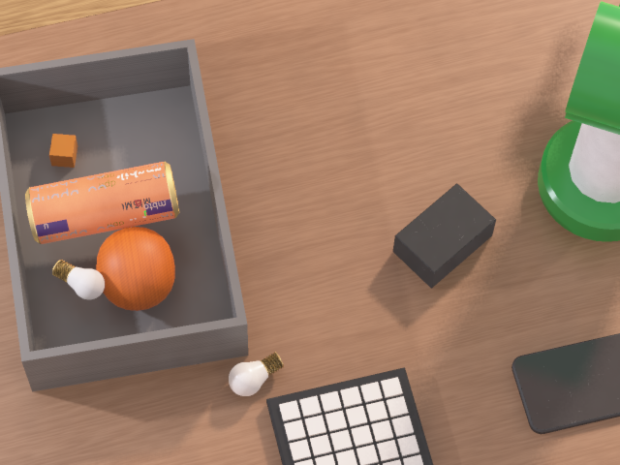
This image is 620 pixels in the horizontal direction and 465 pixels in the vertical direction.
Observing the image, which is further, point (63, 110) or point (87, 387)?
point (63, 110)

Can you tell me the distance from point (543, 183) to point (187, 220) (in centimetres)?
34.1

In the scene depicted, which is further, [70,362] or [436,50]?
[436,50]

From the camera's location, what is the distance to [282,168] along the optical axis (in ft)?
5.659

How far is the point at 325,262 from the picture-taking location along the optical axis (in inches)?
66.22

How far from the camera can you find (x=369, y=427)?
1596mm

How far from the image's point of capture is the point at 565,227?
5.559ft

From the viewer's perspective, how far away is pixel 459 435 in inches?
63.36

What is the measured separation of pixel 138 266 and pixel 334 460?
24.7 centimetres

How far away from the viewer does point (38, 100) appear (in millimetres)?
1731

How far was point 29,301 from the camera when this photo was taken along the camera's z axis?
1.656 metres

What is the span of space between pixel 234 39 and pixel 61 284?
0.314m

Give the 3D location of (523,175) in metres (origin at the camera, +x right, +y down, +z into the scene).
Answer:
(0.207, -0.055, 1.726)

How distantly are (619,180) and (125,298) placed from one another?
46.5cm

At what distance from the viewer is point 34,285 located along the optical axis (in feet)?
5.456

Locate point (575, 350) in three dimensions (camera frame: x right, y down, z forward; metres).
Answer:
(0.245, 0.108, 1.638)
